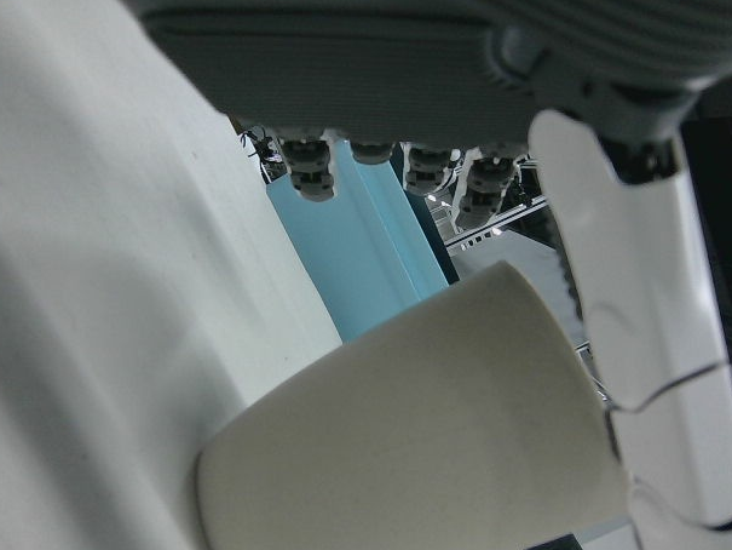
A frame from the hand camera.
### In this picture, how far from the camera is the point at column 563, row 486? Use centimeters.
I'd say 13.1 centimeters.

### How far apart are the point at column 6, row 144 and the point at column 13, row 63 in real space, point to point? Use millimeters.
Roughly 39 millimeters.

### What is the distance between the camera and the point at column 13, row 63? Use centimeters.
Its depth is about 16.7 centimeters.

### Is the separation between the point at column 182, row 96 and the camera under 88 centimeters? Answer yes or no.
Yes.

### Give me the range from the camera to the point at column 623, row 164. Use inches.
That's 2.9 inches.

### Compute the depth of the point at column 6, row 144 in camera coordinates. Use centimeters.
Approximately 14.5 centimeters.

